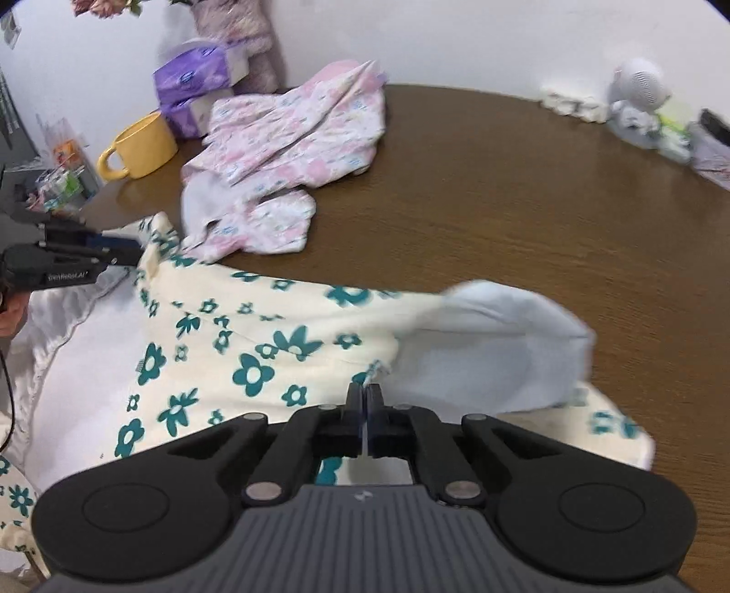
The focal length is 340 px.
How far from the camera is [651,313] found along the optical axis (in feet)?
0.613

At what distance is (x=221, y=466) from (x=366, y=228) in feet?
0.764

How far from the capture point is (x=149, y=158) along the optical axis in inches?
16.52

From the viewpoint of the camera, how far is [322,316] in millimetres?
210

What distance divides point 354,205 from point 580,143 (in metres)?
0.305

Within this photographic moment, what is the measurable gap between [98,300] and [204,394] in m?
0.196

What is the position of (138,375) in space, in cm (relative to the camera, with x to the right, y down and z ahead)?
(-17.1, 4.9, 21.3)

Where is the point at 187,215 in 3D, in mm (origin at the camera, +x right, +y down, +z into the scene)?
(-179, -96, 304)

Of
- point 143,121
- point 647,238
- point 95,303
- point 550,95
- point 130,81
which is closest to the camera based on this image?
point 647,238

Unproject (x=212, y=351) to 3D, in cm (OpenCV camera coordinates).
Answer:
(-10.2, 2.8, 21.2)

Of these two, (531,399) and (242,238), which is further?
(242,238)

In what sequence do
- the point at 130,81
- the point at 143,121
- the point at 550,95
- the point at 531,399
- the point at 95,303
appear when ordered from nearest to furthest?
the point at 531,399
the point at 95,303
the point at 550,95
the point at 143,121
the point at 130,81

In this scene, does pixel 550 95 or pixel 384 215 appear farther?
pixel 550 95

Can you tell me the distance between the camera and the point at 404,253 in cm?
24.9

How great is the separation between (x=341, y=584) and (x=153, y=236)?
0.322 m

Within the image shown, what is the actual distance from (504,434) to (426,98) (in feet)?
1.637

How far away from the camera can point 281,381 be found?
0.178 m

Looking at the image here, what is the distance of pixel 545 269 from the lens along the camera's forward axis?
0.734 ft

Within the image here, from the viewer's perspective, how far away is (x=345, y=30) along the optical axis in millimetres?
454

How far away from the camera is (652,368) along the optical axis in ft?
0.540

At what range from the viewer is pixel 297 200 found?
284 millimetres

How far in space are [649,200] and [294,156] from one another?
0.398 metres

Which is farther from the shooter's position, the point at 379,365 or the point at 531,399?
the point at 379,365
